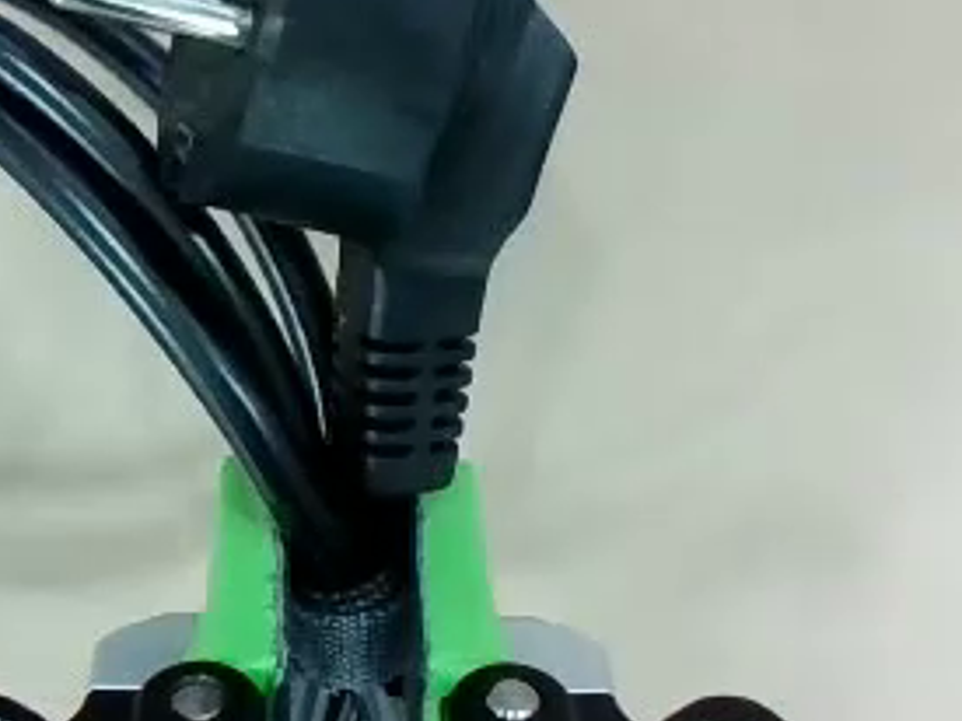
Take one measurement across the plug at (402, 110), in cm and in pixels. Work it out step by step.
Real size ≈ 3.5 cm
Edges: (245, 212), (545, 18)
Size in the image = √((545 − 245)² + (212 − 18)²) = 357 px
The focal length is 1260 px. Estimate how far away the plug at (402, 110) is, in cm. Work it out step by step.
Distance = focal length × real size ÷ size in the image = 1260 × 3.5 ÷ 357 = 12.4 cm
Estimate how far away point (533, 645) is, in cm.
12.2
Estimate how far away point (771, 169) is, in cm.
19.6
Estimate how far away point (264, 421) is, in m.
0.14
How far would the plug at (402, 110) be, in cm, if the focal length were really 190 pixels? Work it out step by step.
Distance = focal length × real size ÷ size in the image = 190 × 3.5 ÷ 357 = 1.9 cm
